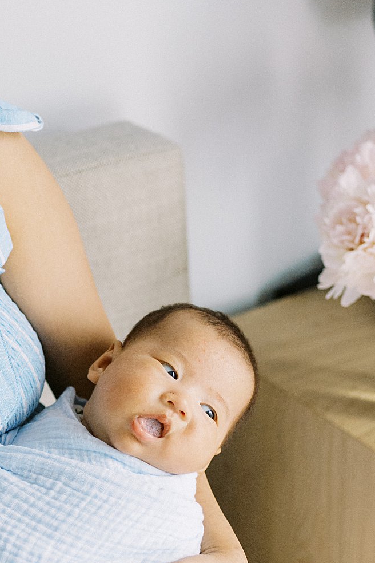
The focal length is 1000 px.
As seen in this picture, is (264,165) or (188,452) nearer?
(188,452)

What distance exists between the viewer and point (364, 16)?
65.1 inches

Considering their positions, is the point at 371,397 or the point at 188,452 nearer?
the point at 188,452

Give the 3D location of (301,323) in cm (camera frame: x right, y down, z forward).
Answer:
(17, 6, 152)

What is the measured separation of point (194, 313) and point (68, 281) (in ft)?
0.51

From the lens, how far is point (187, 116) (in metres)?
1.51

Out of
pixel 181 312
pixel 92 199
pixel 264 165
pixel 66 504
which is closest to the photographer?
pixel 66 504

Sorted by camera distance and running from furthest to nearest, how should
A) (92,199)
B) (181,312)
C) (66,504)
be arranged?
(92,199)
(181,312)
(66,504)

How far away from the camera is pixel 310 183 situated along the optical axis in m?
1.70

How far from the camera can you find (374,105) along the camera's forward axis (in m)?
1.73

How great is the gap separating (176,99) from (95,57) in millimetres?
154

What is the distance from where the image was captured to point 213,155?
5.12ft

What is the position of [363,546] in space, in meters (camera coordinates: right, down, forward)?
(0.23, 0.34, 1.27)

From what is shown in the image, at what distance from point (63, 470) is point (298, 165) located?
0.94 meters

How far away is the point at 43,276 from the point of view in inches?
40.5

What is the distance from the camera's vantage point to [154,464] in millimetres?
891

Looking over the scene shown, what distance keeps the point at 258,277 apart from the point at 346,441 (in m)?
0.50

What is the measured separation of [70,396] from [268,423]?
17.9 inches

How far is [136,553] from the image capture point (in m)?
0.83

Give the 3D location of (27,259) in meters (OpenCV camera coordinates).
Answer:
(-0.16, -0.02, 1.02)

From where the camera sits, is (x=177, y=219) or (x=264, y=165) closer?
(x=177, y=219)

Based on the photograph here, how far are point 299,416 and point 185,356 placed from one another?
0.42 m

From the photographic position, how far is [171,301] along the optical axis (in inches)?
54.3
